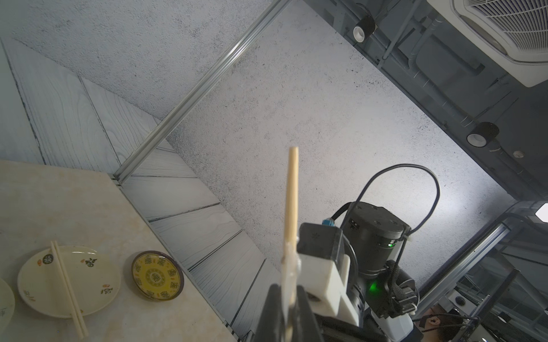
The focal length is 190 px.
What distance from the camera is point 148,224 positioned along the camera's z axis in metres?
0.618

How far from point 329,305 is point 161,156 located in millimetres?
813

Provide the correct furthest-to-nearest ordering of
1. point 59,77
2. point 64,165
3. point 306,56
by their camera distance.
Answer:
point 306,56, point 64,165, point 59,77

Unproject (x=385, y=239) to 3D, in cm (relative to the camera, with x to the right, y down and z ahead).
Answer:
(10.1, 5.2, 18.5)

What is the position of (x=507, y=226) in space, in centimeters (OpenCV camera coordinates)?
(70.8, 12.9, 59.5)

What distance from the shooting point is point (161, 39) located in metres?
0.539

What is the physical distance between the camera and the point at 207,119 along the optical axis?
753 mm

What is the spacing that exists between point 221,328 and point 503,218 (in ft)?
3.038

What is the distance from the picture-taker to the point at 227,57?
0.686 metres

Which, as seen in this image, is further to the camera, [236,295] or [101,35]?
[236,295]

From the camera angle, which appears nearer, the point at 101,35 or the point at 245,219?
the point at 101,35

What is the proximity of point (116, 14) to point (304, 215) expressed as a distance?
0.725 metres

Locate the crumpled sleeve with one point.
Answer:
(289, 266)

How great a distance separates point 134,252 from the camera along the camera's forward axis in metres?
0.514

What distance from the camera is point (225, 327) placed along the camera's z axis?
583 mm

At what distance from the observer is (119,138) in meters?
0.620

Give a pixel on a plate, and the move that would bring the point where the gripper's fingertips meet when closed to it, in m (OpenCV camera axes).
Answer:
(85, 296), offset (-0.370, 0.152, 0.266)

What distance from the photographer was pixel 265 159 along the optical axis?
28.10 inches

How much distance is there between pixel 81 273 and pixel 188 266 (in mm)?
334
